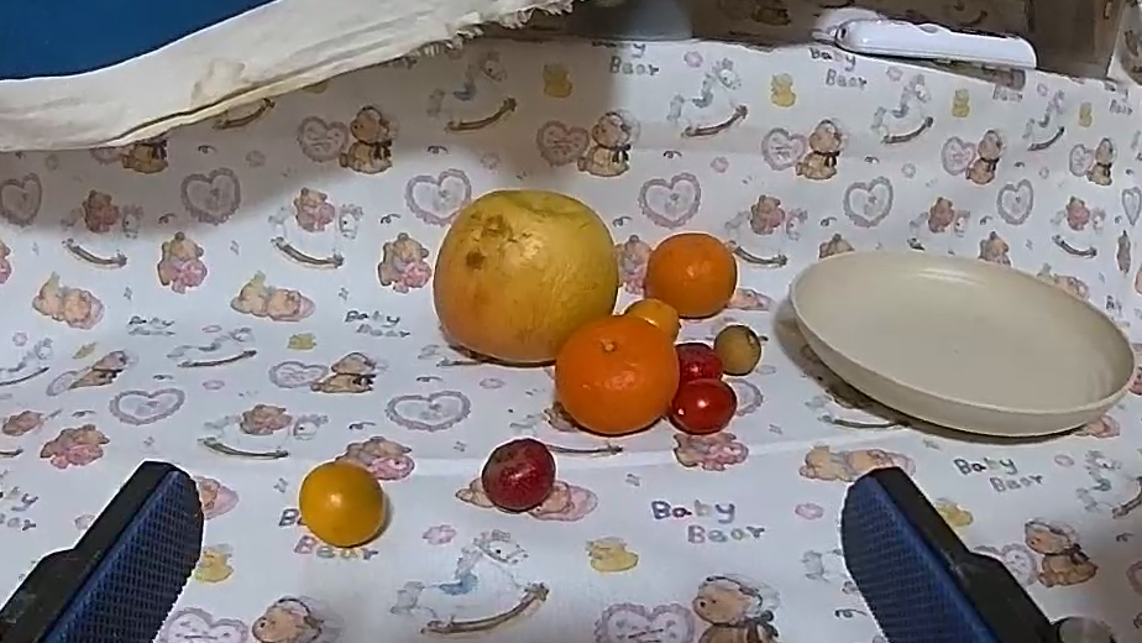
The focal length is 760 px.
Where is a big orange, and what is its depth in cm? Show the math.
Pixel: (619, 364)
Edge pixels: (555, 381), (678, 369)
Size in the image = sqrt((678 - 555)^2 + (381 - 369)^2) = 124 px
True size ≈ 5.0 cm
Distance from the camera = focal length * true size / size in the image = 760 * 5.0 / 124 = 30.6 cm
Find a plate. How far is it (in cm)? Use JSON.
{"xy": [977, 348], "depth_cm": 35.4}
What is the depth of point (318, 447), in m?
0.293
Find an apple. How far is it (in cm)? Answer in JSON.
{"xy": [517, 475], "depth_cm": 25.2}
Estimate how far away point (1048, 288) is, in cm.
37.8
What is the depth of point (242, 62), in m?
0.337
